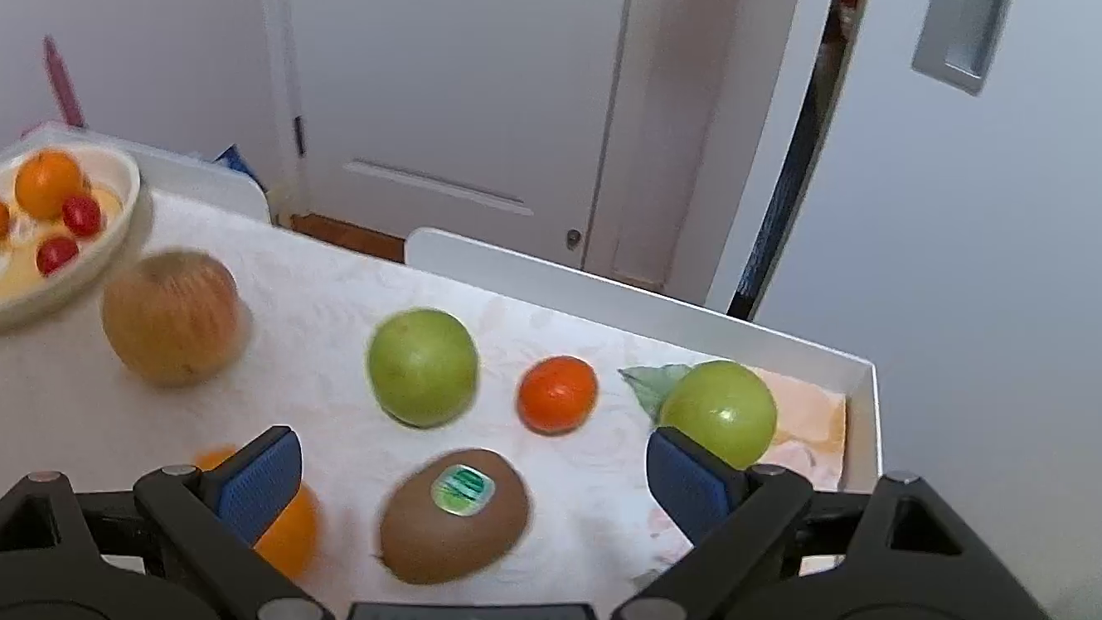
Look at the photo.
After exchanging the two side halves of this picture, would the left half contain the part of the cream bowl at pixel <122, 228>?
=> No
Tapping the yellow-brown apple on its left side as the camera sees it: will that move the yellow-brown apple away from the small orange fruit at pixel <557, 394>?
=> No
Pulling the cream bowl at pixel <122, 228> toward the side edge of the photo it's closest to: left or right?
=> Left
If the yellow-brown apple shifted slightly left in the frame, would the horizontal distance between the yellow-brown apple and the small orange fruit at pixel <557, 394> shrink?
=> No
